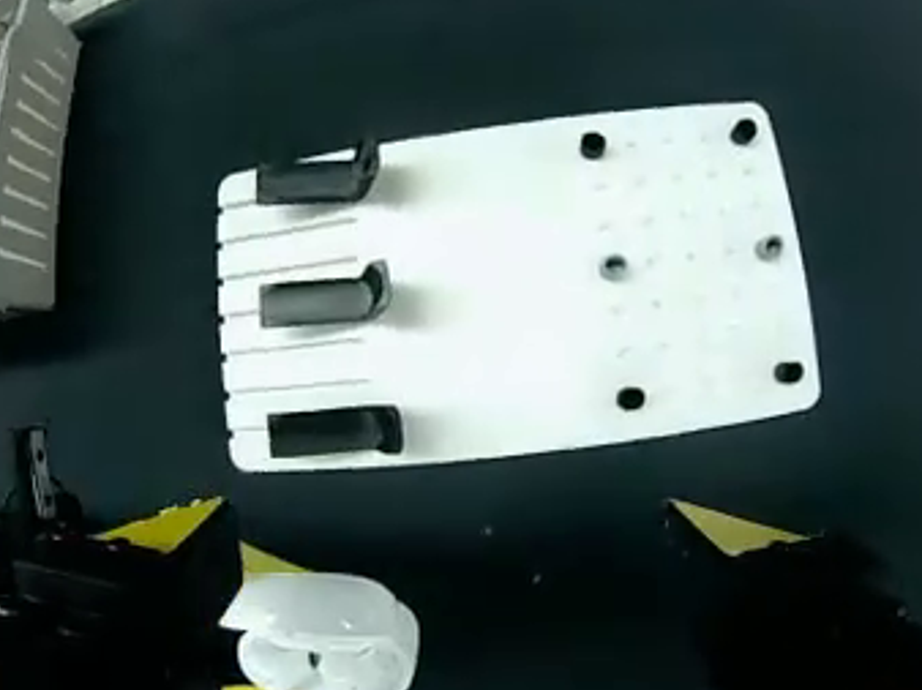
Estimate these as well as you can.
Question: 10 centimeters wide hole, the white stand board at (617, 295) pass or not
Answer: no

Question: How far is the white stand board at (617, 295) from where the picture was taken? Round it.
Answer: 26 centimeters

